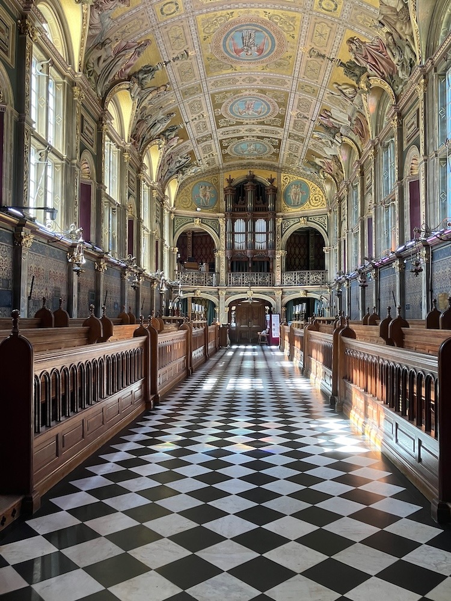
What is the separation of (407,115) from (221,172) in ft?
58.2

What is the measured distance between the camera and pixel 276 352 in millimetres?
23266

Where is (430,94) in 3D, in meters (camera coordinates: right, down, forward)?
(5.82, -5.87, 13.39)

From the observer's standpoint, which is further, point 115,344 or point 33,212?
point 33,212

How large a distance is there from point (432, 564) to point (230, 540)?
1.20 metres

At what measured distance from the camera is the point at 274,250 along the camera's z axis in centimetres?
3175

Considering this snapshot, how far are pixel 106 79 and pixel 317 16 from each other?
742 cm

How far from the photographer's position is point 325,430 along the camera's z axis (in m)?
6.34

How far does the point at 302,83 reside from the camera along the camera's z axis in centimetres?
2042

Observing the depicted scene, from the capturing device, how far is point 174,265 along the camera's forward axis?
31719 mm

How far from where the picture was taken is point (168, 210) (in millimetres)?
30594

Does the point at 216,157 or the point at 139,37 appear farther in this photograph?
the point at 216,157

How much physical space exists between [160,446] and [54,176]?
34.5 feet

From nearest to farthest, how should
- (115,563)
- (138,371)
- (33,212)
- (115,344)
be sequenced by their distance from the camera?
(115,563), (115,344), (138,371), (33,212)

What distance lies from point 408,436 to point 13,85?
1079 centimetres

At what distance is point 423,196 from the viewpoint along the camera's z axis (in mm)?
13555

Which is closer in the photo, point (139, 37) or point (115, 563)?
point (115, 563)

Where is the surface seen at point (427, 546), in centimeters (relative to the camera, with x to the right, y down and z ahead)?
(127, 154, 295)

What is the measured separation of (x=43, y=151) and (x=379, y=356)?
10.5 m

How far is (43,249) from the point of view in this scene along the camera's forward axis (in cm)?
1191

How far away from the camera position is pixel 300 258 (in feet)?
118

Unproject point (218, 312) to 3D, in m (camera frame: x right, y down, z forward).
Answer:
(-0.47, 0.83, 31.73)

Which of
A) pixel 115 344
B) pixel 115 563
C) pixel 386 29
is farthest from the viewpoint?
pixel 386 29
